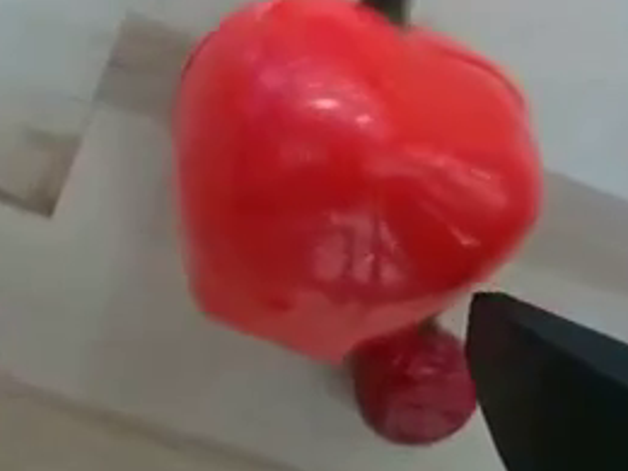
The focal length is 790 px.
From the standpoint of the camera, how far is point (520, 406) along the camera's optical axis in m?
0.101

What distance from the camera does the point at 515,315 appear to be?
0.340 feet

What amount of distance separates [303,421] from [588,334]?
0.080 m

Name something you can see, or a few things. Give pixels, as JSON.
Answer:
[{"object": "glossy red apple", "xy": [356, 179]}]

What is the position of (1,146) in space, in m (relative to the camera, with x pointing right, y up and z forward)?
(-0.061, 0.017, 0.145)

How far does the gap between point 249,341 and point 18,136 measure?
0.203 feet

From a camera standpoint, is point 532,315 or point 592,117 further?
point 592,117

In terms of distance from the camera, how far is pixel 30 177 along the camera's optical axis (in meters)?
0.147

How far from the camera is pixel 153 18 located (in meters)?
0.149

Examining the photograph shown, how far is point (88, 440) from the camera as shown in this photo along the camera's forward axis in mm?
156

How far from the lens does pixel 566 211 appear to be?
17.3 centimetres

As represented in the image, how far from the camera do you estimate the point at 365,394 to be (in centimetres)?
15.6

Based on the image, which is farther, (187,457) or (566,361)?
(187,457)

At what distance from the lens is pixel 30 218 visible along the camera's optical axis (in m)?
0.148

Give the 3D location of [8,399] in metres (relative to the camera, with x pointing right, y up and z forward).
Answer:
(-0.061, -0.033, 0.151)

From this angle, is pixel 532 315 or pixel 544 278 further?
pixel 544 278

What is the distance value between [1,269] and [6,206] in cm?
1.2

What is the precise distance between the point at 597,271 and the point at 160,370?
93mm
